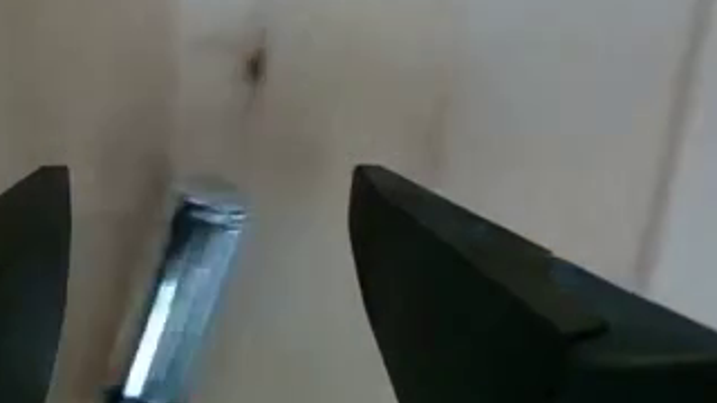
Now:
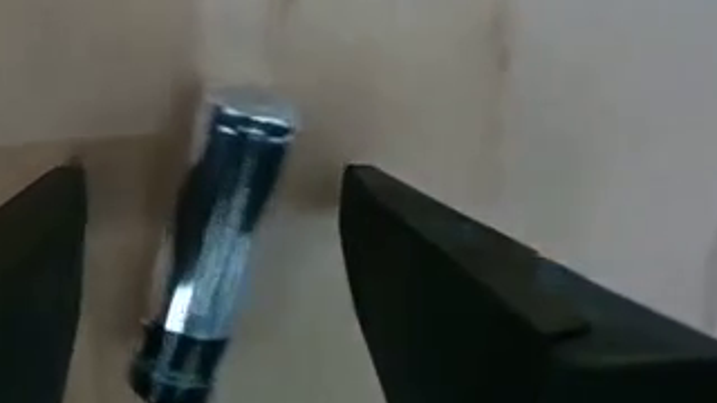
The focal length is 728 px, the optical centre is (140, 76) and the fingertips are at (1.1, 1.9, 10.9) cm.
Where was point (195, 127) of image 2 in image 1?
[161, 213]
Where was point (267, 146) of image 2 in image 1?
[227, 232]
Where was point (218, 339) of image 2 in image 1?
out of view
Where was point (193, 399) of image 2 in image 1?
out of view
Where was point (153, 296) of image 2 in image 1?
[115, 364]
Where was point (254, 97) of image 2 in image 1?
[217, 187]
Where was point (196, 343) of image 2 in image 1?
out of view
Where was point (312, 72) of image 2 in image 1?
[271, 167]
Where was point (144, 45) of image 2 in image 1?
[121, 134]
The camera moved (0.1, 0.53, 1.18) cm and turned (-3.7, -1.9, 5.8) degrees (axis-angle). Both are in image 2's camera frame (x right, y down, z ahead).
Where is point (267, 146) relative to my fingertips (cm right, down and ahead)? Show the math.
In image 1: (227, 232)
Lens distortion: small
Without the rotation = (227, 232) rotated by (3.7, 1.9, -5.8) degrees = (263, 173)
Disparity in y = 173 - 146 = 27 px
Pixels from centre = 173 - 76 = 97 px
Depth = (focal length * move down - pixels from centre * move ahead) / disparity = (728 * 0.53 - 97 * 1.18) / 27 = (385.84 - 114.46) / 27 = 271.38 / 27 = 10.1 cm
Right of the camera = (x - centre x) * depth / focal length = (267 - 140) * 10.1 / 728 = 1.8 cm
Down from the camera = (y - centre y) * depth / focal length = (146 - 76) * 10.1 / 728 = 1.0 cm
Offset = (right, down, depth) - fingertips = (1.8, 1.0, 10.1) - (1.1, 1.9, 10.9) = (0.7, -0.9, -0.8) cm
Between the fingers? maybe
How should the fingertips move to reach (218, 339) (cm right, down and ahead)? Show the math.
In image 1: out of view, so can't triangulate
Depth by eye ≈ 10.3 cm
Right of the camera = (x - centre x) * depth / focal length = (218 - 140) * 10.3 / 728 = 1.1 cm
Down from the camera = (y - centre y) * depth / focal length = (339 - 76) * 10.3 / 728 = 3.7 cm
Offset = (right, down, depth) - fingertips = (1.1, 3.7, 10.3) - (1.1, 1.9, 10.9) = (0.0, 1.8, -0.6) cm
Between the fingers? maybe
